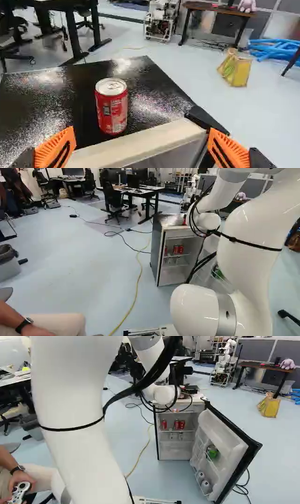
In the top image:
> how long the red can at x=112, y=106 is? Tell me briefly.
Somewhere around 4.5 in.
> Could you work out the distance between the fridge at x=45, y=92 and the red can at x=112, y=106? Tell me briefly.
About 9.8 in, straight-line.
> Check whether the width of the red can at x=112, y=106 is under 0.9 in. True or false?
false
